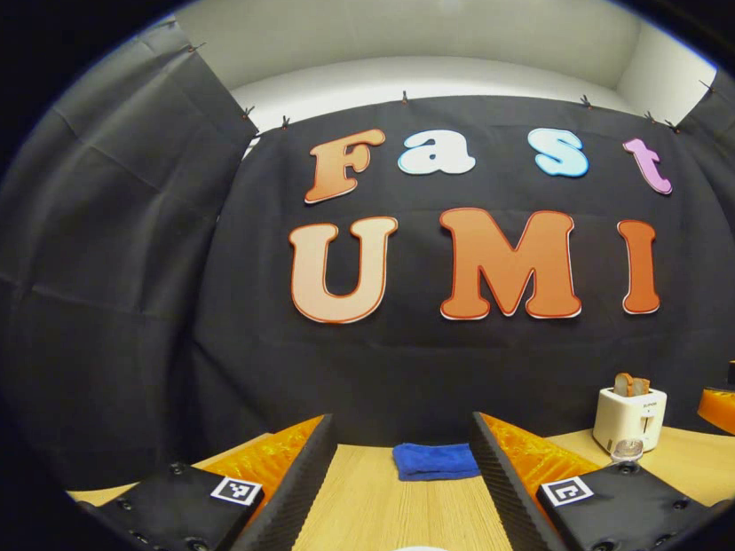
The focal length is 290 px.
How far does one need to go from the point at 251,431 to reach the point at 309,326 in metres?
0.454

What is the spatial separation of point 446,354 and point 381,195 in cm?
55.3

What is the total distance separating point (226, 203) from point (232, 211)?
0.189 feet

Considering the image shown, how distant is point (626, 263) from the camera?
528mm

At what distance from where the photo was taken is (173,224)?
2.311ft

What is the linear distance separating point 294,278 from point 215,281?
0.942 ft

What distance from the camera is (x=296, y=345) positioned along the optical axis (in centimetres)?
75.8

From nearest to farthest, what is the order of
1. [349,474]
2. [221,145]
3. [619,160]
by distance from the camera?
[349,474]
[619,160]
[221,145]

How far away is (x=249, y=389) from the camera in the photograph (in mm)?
752

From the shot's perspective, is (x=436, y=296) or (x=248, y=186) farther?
(x=248, y=186)

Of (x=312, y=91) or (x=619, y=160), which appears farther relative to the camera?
(x=312, y=91)

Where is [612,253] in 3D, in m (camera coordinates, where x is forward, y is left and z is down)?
(0.550, -0.650, -0.086)

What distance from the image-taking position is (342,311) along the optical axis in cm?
75.2

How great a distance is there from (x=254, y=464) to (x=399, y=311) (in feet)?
2.087

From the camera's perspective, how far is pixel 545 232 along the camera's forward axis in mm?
634

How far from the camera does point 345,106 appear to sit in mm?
1051

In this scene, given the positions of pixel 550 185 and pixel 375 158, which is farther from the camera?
pixel 375 158

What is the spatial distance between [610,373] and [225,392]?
1.125 m

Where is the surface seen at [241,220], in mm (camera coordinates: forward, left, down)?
(912, 442, -222)

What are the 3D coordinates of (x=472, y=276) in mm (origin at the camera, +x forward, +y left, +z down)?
(674, -261, 0)

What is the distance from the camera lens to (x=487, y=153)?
781mm

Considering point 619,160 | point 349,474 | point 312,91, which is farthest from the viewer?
point 312,91

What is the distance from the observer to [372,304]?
732 mm
